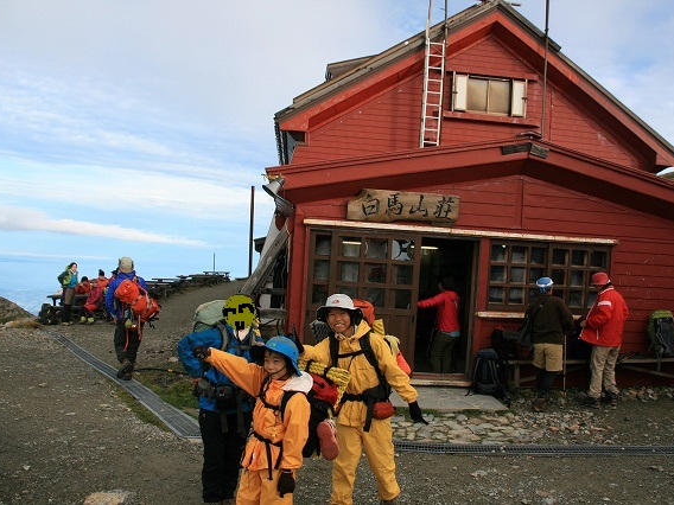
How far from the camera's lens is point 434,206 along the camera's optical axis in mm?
9052

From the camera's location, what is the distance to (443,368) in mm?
10076

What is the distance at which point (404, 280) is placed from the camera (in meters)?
9.19

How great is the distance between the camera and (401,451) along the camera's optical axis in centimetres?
653

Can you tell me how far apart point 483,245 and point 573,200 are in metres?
1.79

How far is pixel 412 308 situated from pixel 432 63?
248 inches

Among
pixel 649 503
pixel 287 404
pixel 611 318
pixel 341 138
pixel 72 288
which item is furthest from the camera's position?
pixel 72 288

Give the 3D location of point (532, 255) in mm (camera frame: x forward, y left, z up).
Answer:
(9520, -3283, -49)

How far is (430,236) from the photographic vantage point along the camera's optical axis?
919 cm

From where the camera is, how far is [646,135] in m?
13.2

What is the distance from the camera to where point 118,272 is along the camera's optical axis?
368 inches

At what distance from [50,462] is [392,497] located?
11.0ft

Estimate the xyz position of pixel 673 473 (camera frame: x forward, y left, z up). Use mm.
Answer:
(6074, -3629, -2387)

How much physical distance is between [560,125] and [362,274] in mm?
7364

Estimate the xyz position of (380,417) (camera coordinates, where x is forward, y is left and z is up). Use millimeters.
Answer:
(4591, -350, -1333)

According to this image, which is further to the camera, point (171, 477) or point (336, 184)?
point (336, 184)

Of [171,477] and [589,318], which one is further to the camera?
[589,318]

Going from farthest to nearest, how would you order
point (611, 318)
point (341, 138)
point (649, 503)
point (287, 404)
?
point (341, 138) → point (611, 318) → point (649, 503) → point (287, 404)

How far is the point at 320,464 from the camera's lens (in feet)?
19.8

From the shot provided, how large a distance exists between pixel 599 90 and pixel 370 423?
11495 millimetres

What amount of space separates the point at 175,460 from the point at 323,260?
13.3ft

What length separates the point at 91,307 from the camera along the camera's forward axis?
1648 centimetres

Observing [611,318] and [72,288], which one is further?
[72,288]
